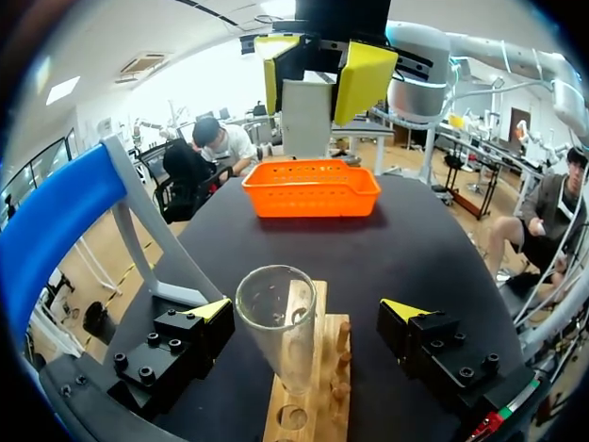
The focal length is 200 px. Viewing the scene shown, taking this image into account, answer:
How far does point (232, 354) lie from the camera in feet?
0.68

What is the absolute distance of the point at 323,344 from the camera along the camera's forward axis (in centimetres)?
20.3

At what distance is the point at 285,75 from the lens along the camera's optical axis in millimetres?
103

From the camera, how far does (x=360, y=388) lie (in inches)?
6.22

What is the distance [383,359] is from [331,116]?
0.26m

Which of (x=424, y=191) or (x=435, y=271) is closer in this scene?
(x=435, y=271)

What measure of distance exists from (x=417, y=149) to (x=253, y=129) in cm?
359.0

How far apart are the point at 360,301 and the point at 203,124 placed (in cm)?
145.5

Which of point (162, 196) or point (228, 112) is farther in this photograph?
point (228, 112)

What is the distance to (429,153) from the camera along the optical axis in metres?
1.86

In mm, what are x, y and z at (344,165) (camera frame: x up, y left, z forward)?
(148, -130, 503)

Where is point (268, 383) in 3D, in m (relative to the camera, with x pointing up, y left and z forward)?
(-0.189, 0.034, 0.176)

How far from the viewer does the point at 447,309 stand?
21.5 cm

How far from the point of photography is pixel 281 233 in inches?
16.18

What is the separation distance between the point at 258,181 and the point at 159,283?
33.7 centimetres

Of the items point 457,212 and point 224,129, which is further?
point 457,212

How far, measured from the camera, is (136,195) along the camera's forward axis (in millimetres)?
163

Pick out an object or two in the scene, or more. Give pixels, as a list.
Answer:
- test tube (275, 323)
- wooden rack (319, 408)
